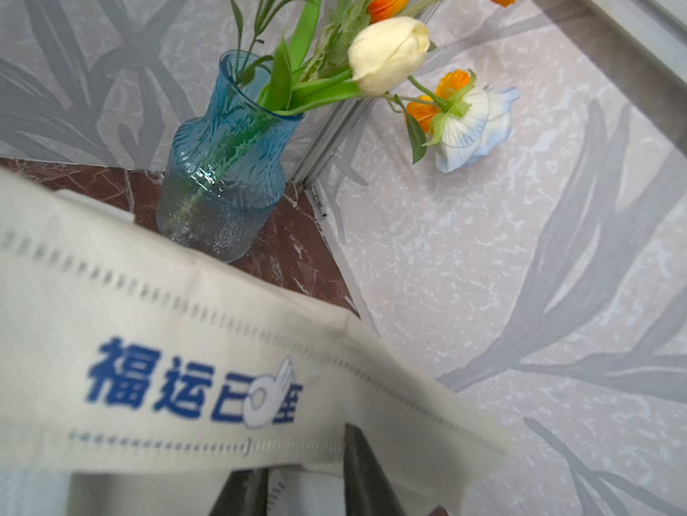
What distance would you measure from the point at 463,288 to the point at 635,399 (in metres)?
0.171

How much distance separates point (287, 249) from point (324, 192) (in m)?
0.156

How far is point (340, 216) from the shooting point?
1.792 ft

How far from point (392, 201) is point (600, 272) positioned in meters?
0.241

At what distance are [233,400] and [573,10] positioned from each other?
1.406 ft

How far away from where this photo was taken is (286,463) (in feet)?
0.289

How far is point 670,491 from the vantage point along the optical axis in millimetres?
309

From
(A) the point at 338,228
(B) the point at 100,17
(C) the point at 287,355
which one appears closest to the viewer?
(C) the point at 287,355

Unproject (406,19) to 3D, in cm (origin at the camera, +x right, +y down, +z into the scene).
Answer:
(3.3, -12.2, 17.9)

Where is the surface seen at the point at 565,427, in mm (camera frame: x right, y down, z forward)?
(225, 163, 356)

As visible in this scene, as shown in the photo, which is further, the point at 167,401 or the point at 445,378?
the point at 445,378

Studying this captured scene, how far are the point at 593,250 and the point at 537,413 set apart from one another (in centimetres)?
17.1

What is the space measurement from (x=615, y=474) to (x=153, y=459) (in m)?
0.427

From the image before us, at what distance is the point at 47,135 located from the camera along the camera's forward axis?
0.331 meters

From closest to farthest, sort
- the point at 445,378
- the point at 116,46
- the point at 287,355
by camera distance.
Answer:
the point at 287,355, the point at 116,46, the point at 445,378

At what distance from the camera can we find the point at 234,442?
0.074 metres

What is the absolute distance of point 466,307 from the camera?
1.362ft

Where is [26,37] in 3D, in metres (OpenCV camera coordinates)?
(-0.300, -0.195, 0.261)

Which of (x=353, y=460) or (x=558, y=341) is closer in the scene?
(x=353, y=460)

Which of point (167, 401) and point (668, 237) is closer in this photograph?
point (167, 401)

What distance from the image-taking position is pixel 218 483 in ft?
0.320

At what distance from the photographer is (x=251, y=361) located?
8.0 cm

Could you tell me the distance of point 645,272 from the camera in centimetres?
31.0
